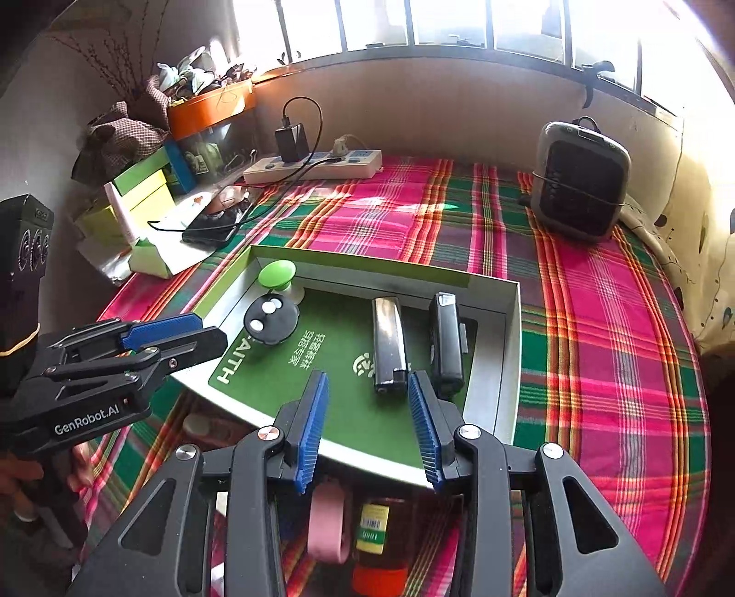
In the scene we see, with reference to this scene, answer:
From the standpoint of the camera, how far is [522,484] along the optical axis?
0.062 m

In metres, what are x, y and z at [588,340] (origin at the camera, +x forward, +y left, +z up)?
(0.182, -0.188, -0.028)

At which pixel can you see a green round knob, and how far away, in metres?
(277, 273), 0.227 metres

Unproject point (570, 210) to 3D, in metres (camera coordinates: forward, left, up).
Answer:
(0.250, -0.237, 0.113)

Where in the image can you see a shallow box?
[495, 368]

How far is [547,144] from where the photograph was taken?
0.225 meters

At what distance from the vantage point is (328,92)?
1.497ft

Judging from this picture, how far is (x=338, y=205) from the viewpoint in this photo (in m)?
0.356

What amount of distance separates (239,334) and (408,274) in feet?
0.498

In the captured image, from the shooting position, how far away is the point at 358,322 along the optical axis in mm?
223

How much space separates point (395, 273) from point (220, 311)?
6.27 inches

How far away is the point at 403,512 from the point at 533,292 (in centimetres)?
20.7

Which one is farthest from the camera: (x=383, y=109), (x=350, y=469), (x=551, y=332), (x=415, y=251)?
(x=383, y=109)

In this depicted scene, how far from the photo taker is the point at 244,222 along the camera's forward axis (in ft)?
1.140

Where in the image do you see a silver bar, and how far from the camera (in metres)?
(389, 345), 0.193 metres

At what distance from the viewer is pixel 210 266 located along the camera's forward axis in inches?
12.10

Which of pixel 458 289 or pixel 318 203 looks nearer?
pixel 458 289

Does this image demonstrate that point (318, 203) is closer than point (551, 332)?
No

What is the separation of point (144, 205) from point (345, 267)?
0.506 meters

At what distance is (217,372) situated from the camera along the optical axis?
0.204 metres

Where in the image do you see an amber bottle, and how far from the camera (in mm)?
(377, 537), 100 mm
